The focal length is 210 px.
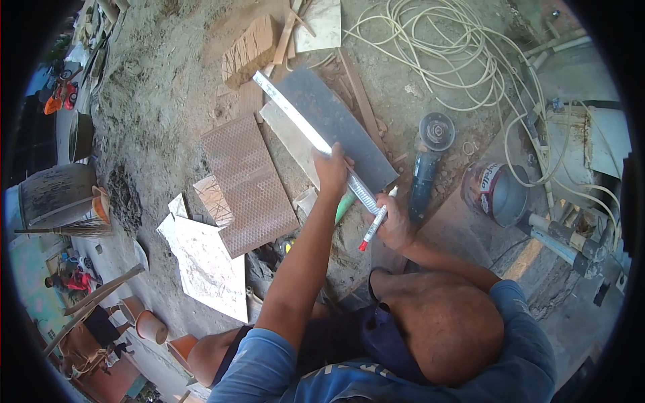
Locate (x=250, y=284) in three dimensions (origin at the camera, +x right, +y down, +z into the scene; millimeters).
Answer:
(-269, 294, 700)

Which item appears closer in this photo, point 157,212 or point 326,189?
point 326,189

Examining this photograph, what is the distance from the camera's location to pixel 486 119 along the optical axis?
453mm

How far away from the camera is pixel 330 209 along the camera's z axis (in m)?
0.391

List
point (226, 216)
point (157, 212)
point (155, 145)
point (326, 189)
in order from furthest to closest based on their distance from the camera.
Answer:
1. point (157, 212)
2. point (155, 145)
3. point (226, 216)
4. point (326, 189)

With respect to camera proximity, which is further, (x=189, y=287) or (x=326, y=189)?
(x=189, y=287)

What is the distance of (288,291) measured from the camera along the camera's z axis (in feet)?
1.020

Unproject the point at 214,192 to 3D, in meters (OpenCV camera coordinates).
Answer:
(-0.346, -0.043, 0.600)

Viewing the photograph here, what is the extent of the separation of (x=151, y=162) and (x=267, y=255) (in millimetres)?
795

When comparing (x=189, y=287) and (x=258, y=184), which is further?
(x=189, y=287)

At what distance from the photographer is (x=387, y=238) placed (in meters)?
0.405

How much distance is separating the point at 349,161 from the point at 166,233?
0.917 meters

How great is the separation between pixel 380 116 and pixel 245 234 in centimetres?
53.0

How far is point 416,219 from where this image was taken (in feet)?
1.682

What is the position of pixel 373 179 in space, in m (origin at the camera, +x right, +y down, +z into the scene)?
(0.124, -0.064, 0.493)

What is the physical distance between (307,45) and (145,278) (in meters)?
1.690

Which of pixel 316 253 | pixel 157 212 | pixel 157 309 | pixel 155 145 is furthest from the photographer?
pixel 157 309

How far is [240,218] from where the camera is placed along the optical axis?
591 millimetres

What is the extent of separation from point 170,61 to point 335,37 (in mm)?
847

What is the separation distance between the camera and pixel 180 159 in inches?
28.09

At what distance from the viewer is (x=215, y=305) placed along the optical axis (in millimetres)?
759

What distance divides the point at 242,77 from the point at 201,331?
1.285 m

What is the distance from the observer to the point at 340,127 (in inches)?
19.06
